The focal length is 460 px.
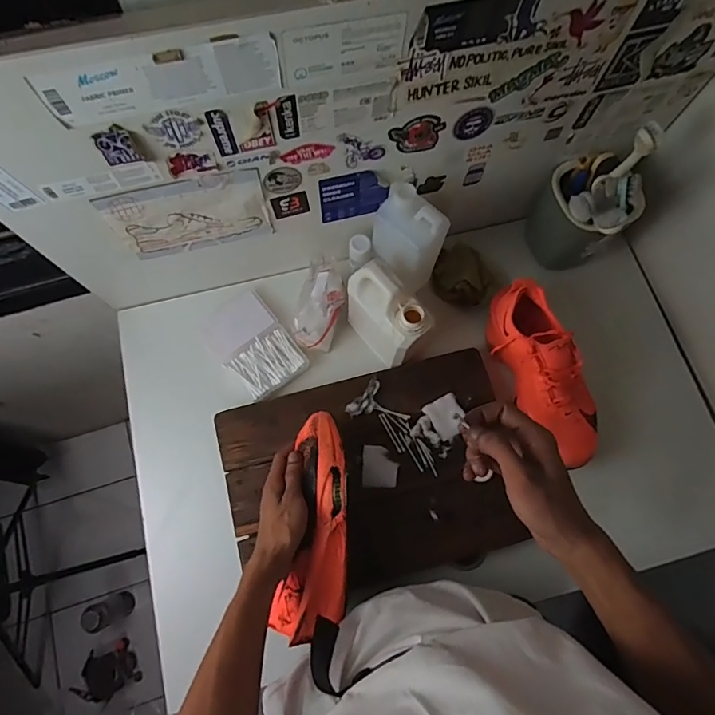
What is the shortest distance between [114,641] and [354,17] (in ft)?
5.105

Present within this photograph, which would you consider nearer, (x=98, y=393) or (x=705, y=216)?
(x=705, y=216)

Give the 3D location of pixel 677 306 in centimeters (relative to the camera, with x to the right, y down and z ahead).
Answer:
(52.4, -8.3, 75.3)

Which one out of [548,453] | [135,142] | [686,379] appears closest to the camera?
[548,453]

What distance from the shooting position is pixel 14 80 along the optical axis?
377 mm

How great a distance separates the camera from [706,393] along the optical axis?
2.453ft

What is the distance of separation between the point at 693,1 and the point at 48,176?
0.698 meters

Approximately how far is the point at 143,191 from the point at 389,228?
1.029 ft

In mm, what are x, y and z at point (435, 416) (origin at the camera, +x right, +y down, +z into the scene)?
(114, 86, 677)

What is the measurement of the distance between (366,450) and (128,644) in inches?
44.34

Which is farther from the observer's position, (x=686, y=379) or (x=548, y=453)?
(x=686, y=379)

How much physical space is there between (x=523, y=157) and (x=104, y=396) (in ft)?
3.379

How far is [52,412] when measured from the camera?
1118mm

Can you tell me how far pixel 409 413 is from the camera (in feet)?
2.245

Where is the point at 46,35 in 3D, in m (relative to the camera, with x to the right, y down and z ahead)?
(-0.246, -0.255, 0.365)

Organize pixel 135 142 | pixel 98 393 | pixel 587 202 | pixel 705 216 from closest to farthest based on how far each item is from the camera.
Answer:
pixel 135 142, pixel 587 202, pixel 705 216, pixel 98 393

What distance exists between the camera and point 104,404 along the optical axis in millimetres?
1125

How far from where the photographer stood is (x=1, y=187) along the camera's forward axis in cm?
47.7

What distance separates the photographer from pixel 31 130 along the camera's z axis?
1.390ft

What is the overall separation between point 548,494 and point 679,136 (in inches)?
23.94

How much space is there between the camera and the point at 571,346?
64.9 cm

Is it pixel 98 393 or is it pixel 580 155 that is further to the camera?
pixel 98 393

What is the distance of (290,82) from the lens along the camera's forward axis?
445mm
